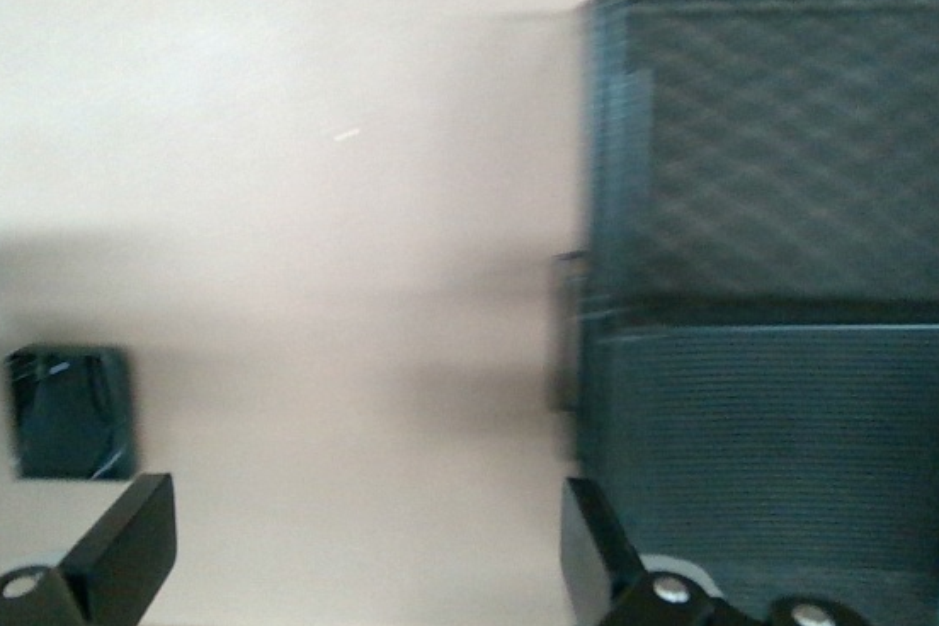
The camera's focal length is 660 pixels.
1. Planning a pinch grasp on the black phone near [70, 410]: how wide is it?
Maybe 7.6 cm.
